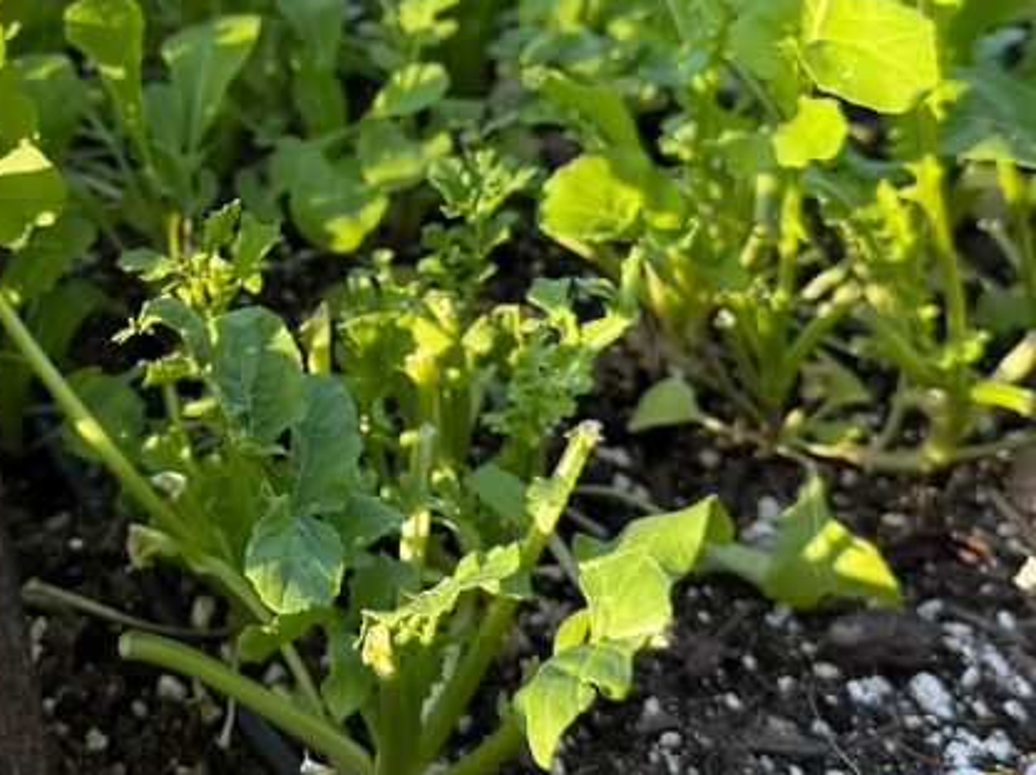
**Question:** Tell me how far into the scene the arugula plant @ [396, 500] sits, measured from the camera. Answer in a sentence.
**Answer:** The estimated depth of the arugula plant @ [396, 500] from the camera is 23.6 inches.

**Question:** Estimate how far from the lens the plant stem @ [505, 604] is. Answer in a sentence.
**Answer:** As far as I can tell, the plant stem @ [505, 604] is 22.7 inches from the camera.

